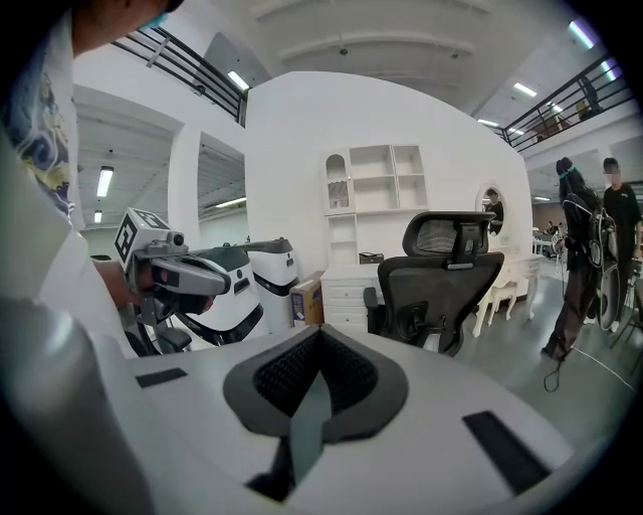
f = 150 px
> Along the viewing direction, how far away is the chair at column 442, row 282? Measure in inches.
18.9in
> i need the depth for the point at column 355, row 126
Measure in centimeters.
136.5cm
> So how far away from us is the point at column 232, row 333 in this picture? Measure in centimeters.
65.6cm
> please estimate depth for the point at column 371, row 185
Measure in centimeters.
144.2cm
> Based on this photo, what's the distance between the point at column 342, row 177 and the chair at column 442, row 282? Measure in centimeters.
121.1cm
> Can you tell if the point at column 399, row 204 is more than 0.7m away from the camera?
Yes
